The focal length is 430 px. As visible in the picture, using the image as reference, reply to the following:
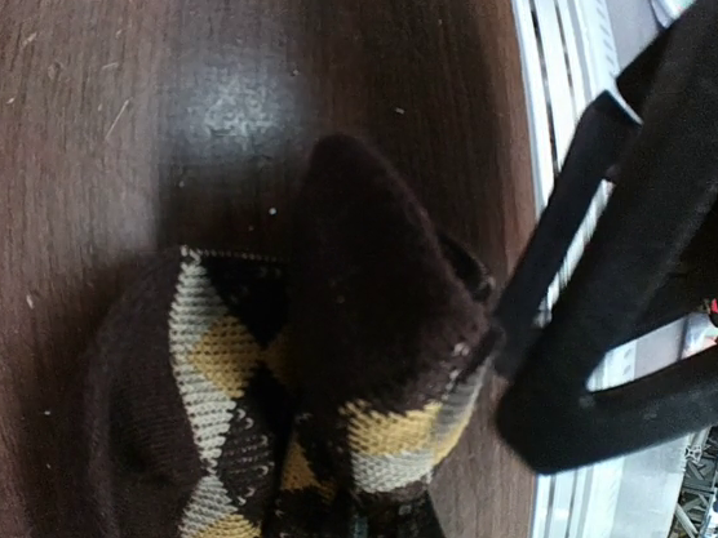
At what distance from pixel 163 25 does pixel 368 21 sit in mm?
58

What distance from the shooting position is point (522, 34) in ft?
0.53

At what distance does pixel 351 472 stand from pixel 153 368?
0.142ft

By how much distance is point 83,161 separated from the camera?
0.225 feet

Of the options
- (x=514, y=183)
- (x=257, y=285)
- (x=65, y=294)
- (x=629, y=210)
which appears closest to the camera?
(x=629, y=210)

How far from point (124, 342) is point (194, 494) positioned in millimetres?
35

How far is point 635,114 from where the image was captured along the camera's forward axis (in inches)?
3.69

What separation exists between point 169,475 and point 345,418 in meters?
0.04

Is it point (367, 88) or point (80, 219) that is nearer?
point (80, 219)

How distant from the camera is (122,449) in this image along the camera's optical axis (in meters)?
0.08

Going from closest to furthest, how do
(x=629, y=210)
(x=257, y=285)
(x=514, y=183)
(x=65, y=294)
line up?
(x=629, y=210)
(x=65, y=294)
(x=257, y=285)
(x=514, y=183)

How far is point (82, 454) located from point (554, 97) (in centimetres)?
21.3

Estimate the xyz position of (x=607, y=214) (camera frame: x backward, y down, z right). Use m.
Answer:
(-0.050, -0.007, 0.032)

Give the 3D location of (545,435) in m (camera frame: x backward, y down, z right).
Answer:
(-0.059, 0.025, 0.028)

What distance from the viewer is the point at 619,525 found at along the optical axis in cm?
28.1

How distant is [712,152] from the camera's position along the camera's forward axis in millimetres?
40

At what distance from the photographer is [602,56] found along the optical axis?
0.22 metres

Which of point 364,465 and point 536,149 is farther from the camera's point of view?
point 536,149

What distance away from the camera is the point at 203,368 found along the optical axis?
0.08 meters

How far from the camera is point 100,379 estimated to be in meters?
0.07

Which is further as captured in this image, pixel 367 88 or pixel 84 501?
pixel 367 88

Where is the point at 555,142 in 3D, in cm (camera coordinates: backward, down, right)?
(-17.6, -5.7, 8.8)

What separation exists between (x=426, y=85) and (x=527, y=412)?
0.10 metres
